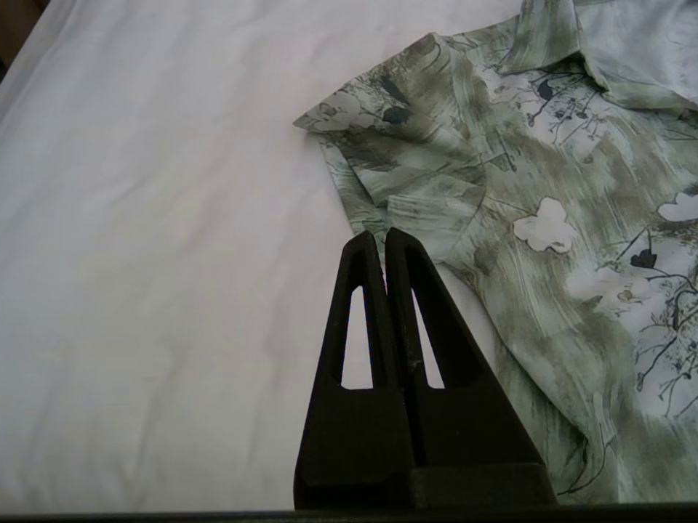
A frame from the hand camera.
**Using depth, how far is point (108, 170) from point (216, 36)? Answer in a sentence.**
The real-world distance between point (108, 170) and point (216, 36) is approximately 184mm.

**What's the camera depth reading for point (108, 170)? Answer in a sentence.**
Point (108, 170) is at a depth of 355mm.

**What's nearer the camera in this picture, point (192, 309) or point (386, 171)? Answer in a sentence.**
Measured from the camera, the closer of point (192, 309) and point (386, 171) is point (192, 309).

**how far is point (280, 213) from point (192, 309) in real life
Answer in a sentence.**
The real-world distance between point (192, 309) and point (280, 213) is approximately 92mm.

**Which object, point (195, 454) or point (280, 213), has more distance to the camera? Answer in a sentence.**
Of the pair point (195, 454) and point (280, 213), the one farther out is point (280, 213).

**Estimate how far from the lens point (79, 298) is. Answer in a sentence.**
From the viewpoint of this photo, point (79, 298) is 298mm away.

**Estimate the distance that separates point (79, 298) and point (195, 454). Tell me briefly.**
Straight-line distance, point (79, 298) to point (195, 454): 130mm.

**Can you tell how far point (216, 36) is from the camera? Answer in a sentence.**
The depth of point (216, 36) is 451mm.

